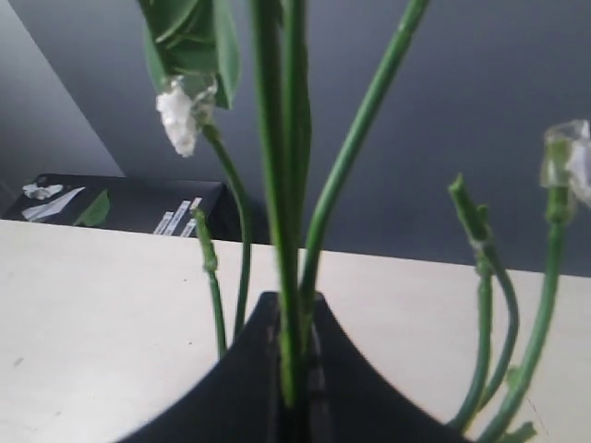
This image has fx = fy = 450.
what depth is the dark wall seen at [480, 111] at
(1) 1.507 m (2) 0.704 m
(2) 0.704 m
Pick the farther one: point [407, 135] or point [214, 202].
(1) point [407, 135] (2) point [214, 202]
(2) point [214, 202]
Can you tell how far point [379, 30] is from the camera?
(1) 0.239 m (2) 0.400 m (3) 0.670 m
(3) 0.670 m
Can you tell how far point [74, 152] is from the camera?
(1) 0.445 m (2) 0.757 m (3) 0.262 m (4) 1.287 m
(4) 1.287 m
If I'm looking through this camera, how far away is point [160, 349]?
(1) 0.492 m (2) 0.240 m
(1) 0.492 m
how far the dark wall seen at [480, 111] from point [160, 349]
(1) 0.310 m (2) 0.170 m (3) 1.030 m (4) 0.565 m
(4) 0.565 m
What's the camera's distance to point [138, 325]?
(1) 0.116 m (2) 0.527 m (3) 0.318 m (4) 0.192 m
(2) 0.527 m
